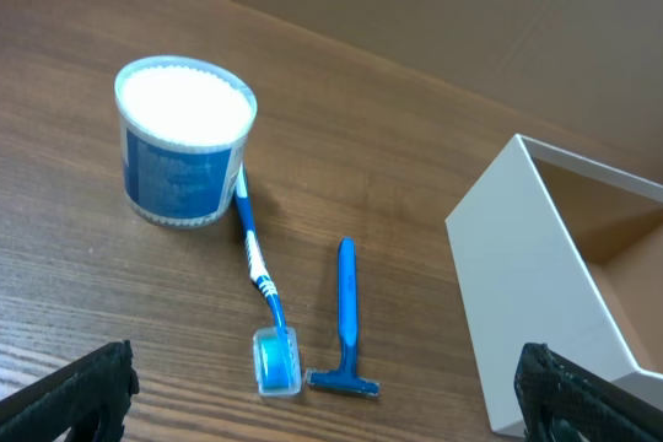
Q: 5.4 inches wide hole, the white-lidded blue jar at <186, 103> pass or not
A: Yep.
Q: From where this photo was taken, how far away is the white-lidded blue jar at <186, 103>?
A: Looks like 9.2 inches.
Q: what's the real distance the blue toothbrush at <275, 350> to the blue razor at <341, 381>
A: They're about 1.7 inches apart.
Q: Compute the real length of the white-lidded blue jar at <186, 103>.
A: 4.3 inches, roughly.
